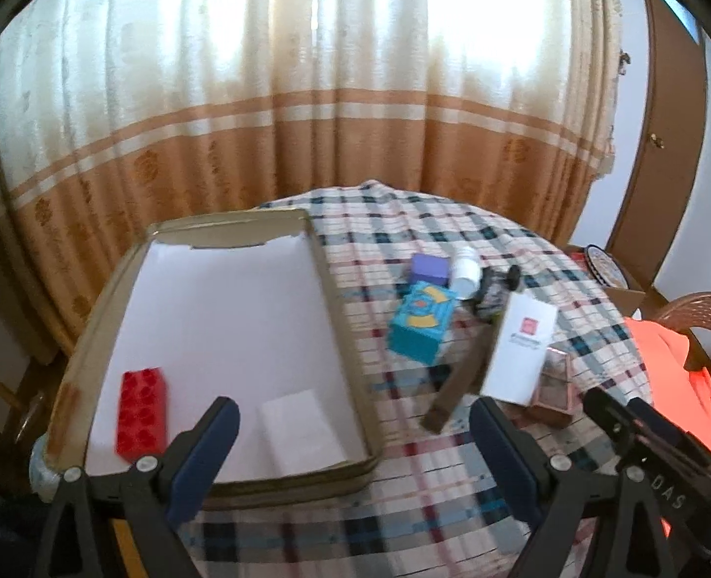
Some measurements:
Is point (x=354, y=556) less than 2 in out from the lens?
no
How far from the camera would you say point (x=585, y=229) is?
The scene depth at point (x=585, y=229) is 38.6 in.
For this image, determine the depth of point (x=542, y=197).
Point (x=542, y=197) has a depth from the camera of 27.9 in.
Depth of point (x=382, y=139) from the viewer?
From where the picture was taken, point (x=382, y=139) is about 23.4 in away.
